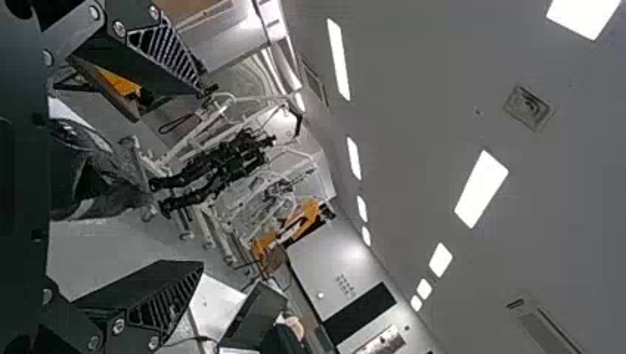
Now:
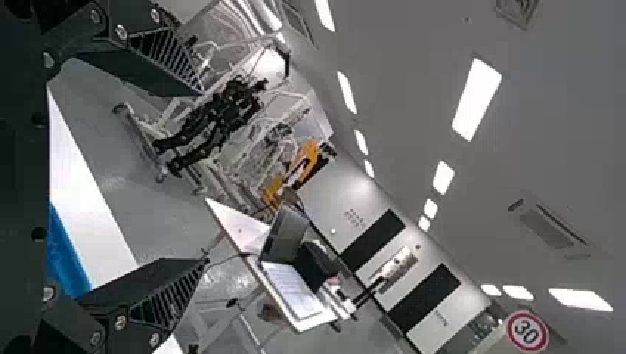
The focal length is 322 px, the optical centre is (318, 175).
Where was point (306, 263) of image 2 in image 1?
[273, 349]
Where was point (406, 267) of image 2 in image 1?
[391, 349]
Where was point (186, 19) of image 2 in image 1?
[212, 68]
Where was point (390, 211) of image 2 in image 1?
[382, 284]
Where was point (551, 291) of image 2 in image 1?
out of view
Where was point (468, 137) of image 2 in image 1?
[470, 224]
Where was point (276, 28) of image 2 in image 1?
[296, 88]
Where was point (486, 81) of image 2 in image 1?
[492, 174]
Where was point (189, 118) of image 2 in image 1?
[191, 162]
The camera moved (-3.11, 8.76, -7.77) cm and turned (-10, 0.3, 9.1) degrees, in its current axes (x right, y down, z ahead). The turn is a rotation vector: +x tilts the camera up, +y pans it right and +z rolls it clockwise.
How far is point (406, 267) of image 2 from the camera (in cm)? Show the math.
In image 1: (391, 349)
Lens distortion: small
With the camera's turn undone = (391, 349) rotated by (10, -0.3, -9.1) degrees = (405, 270)
Disparity in y = 270 - 267 = 3 px, too small to triangulate
Depth by eye ≈ 836.6 cm
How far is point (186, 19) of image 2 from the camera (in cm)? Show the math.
In image 1: (212, 68)
Lens distortion: small
With the camera's turn undone = (212, 68) rotated by (10, -0.3, -9.1) degrees = (181, 21)
Disparity in x = 181 - 186 = -5 px, too small to triangulate
Depth by eye ≈ 501.0 cm
